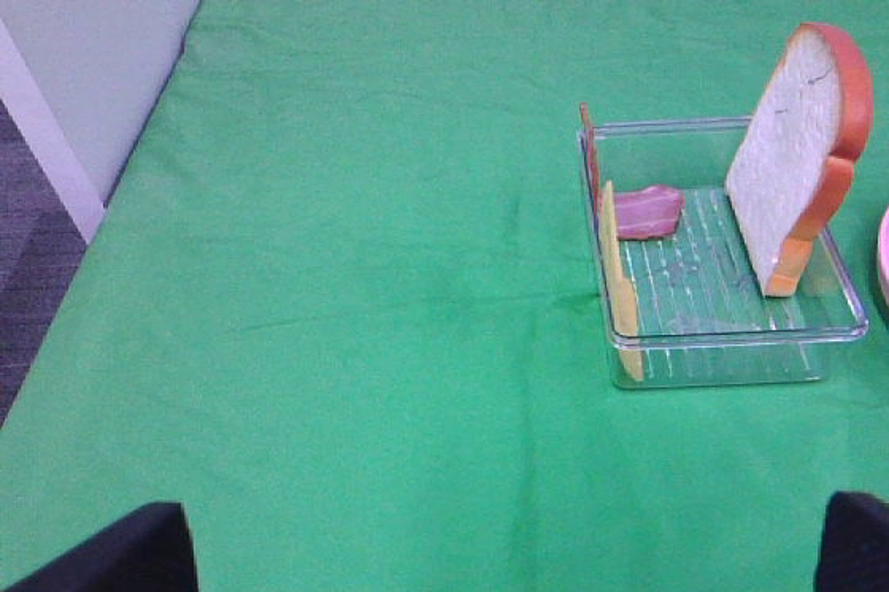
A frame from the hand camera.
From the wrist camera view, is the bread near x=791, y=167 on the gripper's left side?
Nope
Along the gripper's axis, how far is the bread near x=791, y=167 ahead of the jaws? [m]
0.349 metres.
